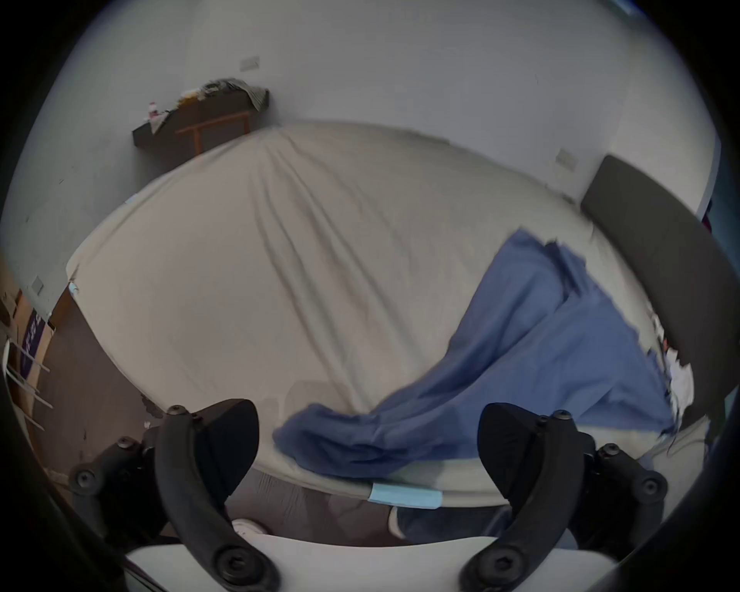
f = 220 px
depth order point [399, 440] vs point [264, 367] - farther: point [264, 367]
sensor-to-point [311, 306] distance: 20.6 cm
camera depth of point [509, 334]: 20.2 cm
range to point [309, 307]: 20.5 cm
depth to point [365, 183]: 40.8 cm
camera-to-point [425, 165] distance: 57.5 cm
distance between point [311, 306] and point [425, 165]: 59.3 cm
